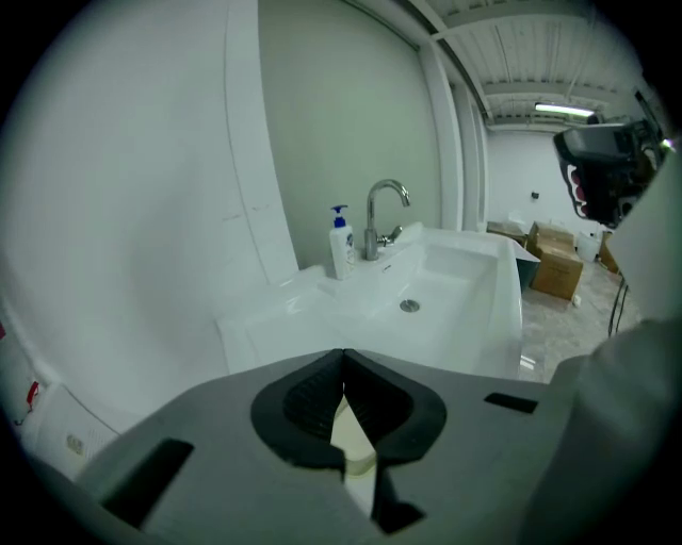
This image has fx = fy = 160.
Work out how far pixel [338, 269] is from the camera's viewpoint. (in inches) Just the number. 17.6
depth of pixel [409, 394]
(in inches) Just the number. 2.2
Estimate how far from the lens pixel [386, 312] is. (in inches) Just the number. 20.0
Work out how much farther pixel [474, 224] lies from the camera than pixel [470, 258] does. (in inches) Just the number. 47.5
